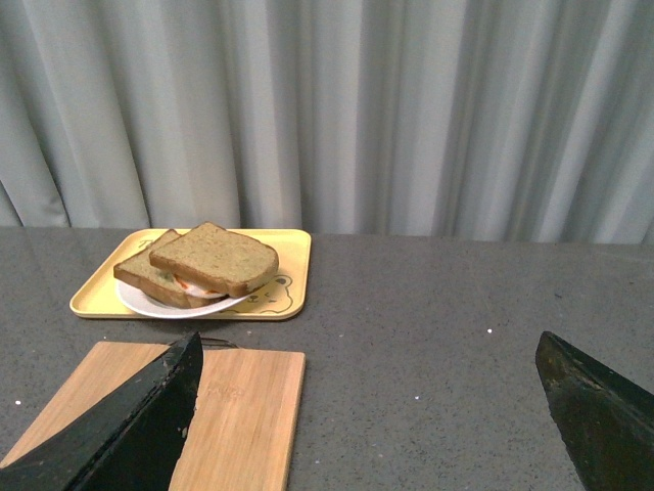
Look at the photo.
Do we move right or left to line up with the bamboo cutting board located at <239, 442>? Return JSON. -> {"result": "left"}
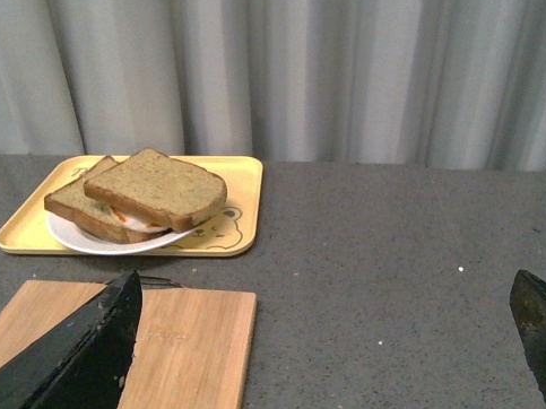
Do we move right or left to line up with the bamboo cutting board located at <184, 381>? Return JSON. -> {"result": "left"}
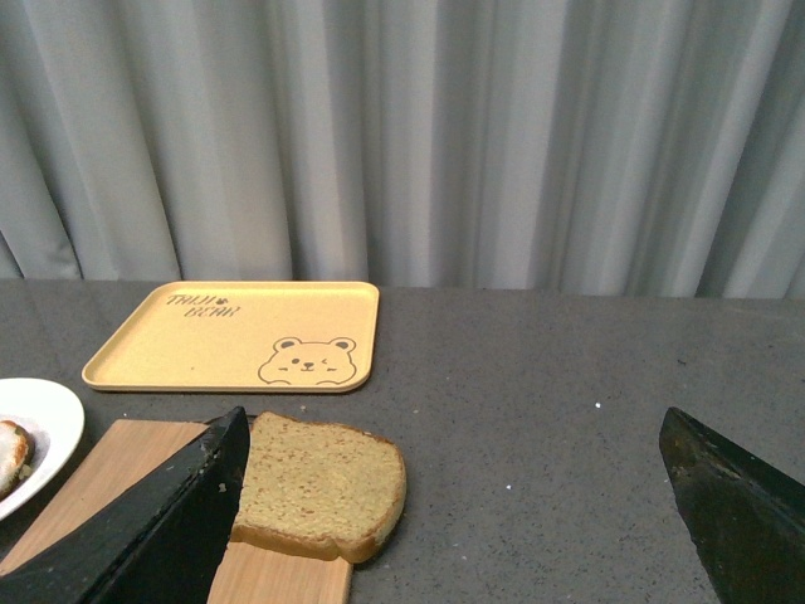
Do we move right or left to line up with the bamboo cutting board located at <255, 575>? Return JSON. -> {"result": "left"}
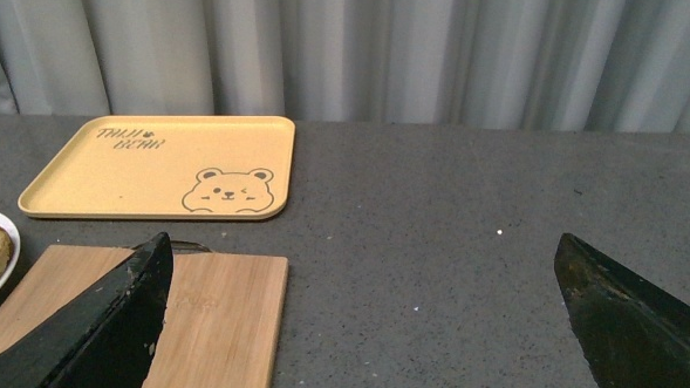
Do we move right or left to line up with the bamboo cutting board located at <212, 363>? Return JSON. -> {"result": "left"}
